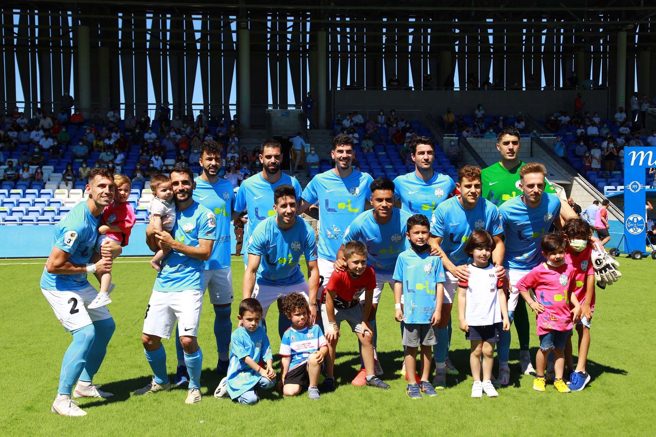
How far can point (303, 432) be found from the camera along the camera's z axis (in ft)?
14.7

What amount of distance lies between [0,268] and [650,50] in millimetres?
32336

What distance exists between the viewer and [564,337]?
17.7 feet

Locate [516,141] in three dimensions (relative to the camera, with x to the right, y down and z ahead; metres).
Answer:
(1.84, -0.76, 5.77)

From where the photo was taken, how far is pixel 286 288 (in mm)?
5789

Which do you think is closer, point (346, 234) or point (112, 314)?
point (346, 234)

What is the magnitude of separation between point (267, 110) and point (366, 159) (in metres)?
6.88

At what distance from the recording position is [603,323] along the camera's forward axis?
793cm

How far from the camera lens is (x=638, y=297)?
32.1ft

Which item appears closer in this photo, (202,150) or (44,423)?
(44,423)

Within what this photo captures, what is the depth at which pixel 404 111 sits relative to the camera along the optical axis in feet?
91.7

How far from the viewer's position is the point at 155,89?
31.6 m

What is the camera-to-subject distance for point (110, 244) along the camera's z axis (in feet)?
16.7

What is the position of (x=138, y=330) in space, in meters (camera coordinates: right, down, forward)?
(-2.54, 1.50, 7.91)

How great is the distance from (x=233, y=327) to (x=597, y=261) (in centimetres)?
505

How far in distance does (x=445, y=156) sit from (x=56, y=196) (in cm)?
1441

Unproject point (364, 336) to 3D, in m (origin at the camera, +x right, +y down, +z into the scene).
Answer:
(0.34, 1.11, 5.56)

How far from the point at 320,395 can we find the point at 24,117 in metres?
24.1

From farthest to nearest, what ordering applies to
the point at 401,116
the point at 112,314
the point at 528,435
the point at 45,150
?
the point at 401,116 > the point at 45,150 > the point at 112,314 > the point at 528,435

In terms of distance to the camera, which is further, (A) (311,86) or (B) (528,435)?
(A) (311,86)

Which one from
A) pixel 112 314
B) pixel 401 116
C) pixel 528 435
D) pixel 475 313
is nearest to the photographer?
pixel 528 435

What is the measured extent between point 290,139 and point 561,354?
20220 millimetres

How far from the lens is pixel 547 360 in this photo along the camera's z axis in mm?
5621
